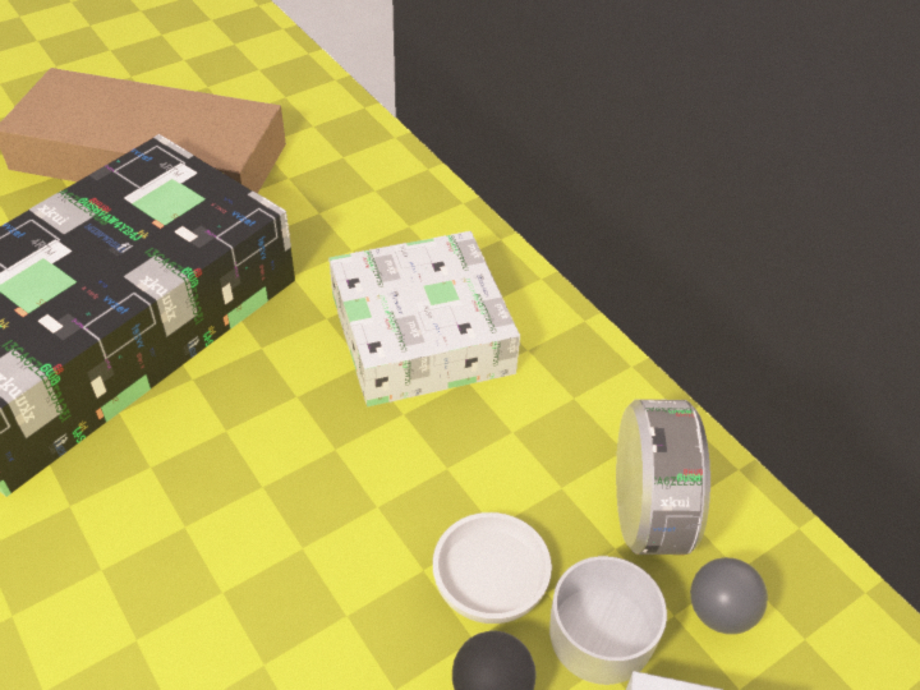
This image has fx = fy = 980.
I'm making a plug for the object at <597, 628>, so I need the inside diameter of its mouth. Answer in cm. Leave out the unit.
5.4

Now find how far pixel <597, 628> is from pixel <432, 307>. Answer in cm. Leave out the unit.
22.4

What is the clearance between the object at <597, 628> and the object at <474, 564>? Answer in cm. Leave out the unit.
0.7

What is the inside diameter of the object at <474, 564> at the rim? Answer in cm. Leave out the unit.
5.9

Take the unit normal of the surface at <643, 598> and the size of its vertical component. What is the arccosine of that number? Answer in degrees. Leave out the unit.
87

